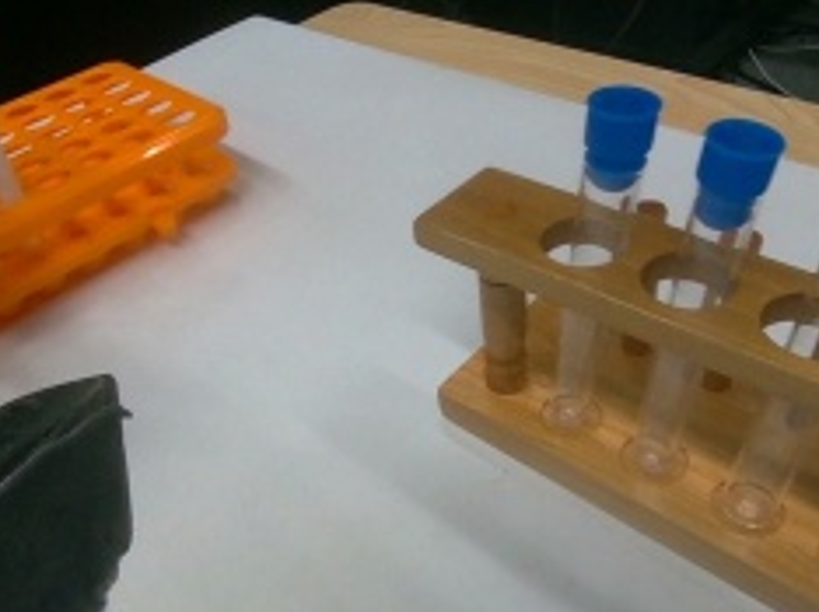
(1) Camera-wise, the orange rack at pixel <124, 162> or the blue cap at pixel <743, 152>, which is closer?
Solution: the blue cap
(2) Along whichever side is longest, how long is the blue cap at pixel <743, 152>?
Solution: about 0.023m
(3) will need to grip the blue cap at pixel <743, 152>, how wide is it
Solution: about 0.014m
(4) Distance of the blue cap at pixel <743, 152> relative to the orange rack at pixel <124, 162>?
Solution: about 0.283m
